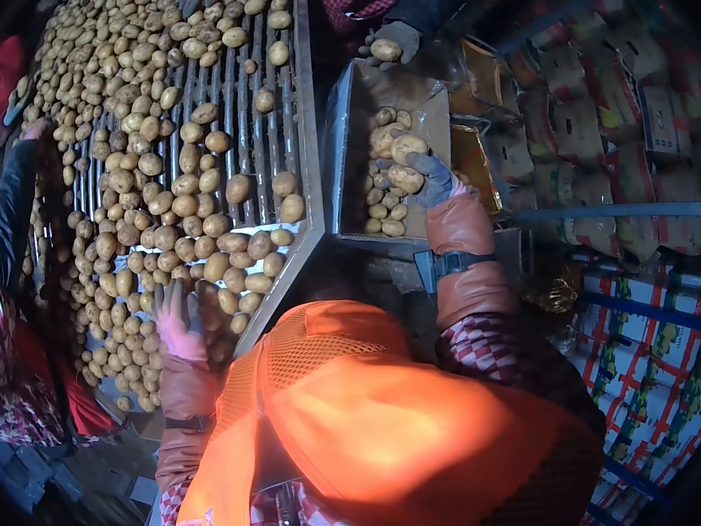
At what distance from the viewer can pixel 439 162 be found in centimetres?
36.6

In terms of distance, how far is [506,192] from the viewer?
1.297 m

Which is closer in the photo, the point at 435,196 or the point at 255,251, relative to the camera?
the point at 435,196

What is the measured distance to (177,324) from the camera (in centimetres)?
36.6

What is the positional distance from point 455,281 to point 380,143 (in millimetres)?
245

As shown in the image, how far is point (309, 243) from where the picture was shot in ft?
1.583

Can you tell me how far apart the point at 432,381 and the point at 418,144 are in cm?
31.2

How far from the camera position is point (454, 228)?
370mm

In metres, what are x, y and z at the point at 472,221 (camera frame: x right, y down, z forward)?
(0.178, -0.060, 0.361)

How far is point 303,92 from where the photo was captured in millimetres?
431

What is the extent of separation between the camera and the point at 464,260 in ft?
1.213

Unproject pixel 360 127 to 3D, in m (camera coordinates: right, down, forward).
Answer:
(0.028, -0.347, 0.633)

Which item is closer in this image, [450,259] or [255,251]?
[450,259]

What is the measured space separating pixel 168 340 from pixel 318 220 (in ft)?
1.124

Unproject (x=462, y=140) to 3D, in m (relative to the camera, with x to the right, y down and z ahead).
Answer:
(0.468, -0.502, 0.965)

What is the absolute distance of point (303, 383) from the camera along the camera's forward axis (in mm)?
229

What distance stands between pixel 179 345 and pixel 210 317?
4.68 inches

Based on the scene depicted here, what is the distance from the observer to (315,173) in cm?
46.4

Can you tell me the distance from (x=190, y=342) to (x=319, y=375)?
273 millimetres

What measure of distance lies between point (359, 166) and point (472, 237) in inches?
15.57
